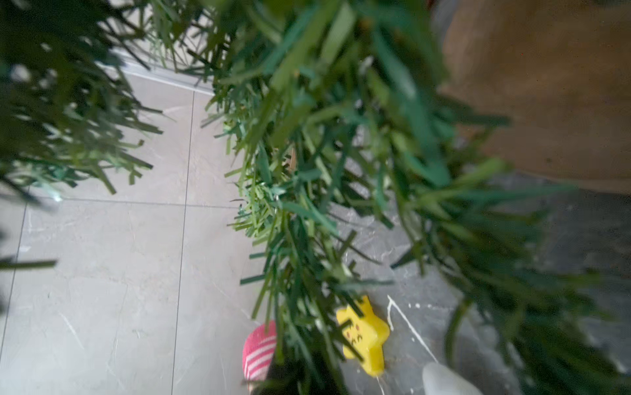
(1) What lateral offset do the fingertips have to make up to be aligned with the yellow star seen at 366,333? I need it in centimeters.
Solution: 5.3 cm to the right, more or less.
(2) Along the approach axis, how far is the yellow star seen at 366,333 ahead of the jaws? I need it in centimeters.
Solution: I'd say 5.9 cm.
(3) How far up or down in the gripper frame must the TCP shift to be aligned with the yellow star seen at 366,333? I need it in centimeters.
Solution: It's 9.5 cm down.
